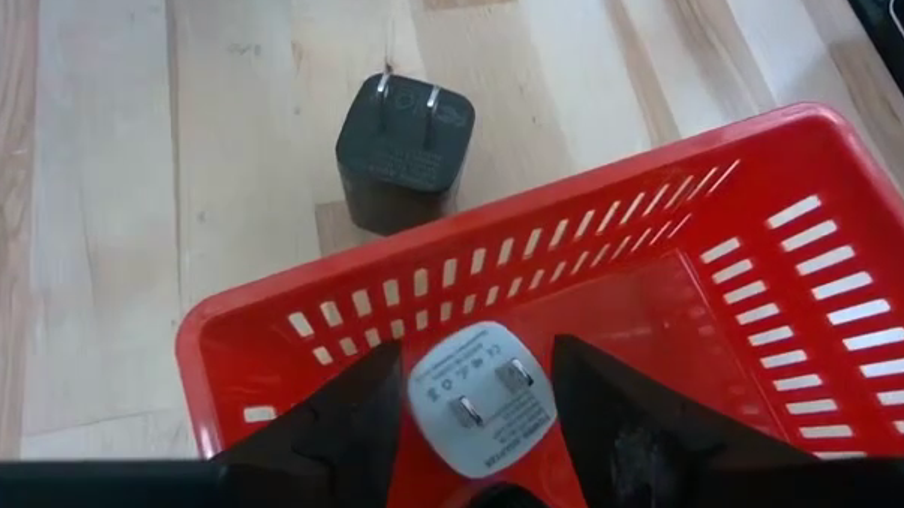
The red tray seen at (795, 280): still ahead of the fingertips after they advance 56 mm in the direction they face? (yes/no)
no
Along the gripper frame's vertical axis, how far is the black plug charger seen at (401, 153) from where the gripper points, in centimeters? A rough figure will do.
up by 4 cm
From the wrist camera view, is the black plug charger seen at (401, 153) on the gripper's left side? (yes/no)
yes
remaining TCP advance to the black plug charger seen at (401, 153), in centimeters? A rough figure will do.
about 3 cm
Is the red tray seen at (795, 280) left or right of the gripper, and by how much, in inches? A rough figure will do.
right by 3 in
